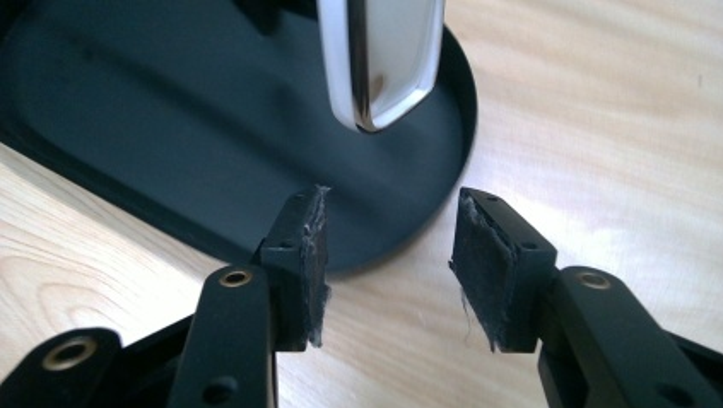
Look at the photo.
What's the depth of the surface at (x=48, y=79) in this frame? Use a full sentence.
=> In camera coordinates, the surface at (x=48, y=79) has a depth of 22.1 cm.
